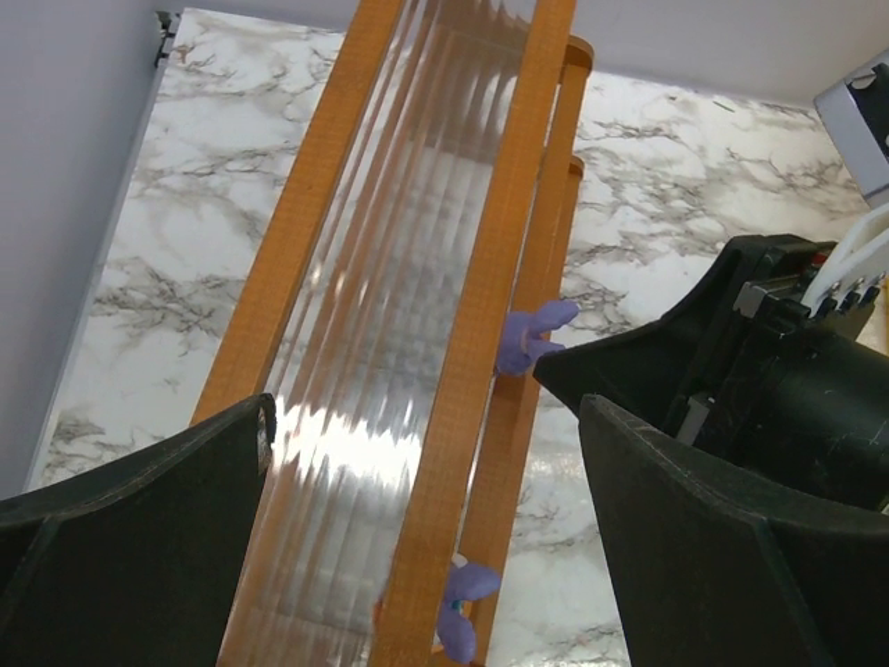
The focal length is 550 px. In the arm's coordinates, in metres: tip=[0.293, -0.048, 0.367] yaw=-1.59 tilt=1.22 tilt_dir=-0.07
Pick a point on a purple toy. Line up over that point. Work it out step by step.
Purple toy: pixel (522, 343)
Where the gripper would land: (408, 446)
Gap right in the image ~ 0.062 m
Gap up in the image ~ 0.061 m
Image right, in the arm's axes = (cos(yaw), sin(yaw)) = (cos(-1.59), sin(-1.59)) = (-0.019, -1.000)
Image up, in the arm's axes = (-sin(yaw), cos(yaw)) = (1.000, -0.019)
Move = gap right * image right + gap up * image up = 0.062 * (-0.019, -1.000) + 0.061 * (1.000, -0.019) = (0.060, -0.063) m
Goal = tip + move = (0.293, -0.048) + (0.060, -0.063) = (0.353, -0.111) m
Length of the move = sqrt(0.060**2 + (-0.063)**2) = 0.087 m
Lined up before the move (within 0.02 m)? 0.087 >= 0.02, so no
